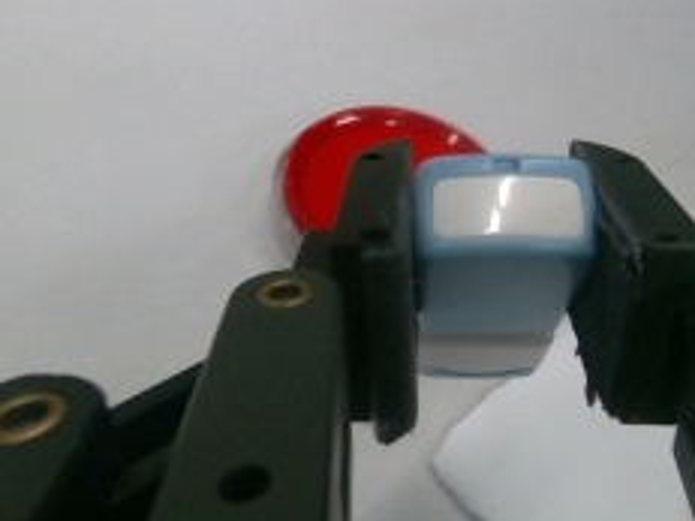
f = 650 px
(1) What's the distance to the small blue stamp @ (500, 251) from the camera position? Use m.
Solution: ~0.091 m
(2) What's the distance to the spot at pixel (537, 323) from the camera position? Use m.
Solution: ~0.104 m
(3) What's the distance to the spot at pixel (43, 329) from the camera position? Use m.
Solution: ~0.177 m
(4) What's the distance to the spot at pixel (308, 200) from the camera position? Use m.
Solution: ~0.201 m
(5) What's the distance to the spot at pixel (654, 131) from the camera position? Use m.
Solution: ~0.272 m
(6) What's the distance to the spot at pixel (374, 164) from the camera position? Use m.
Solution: ~0.104 m
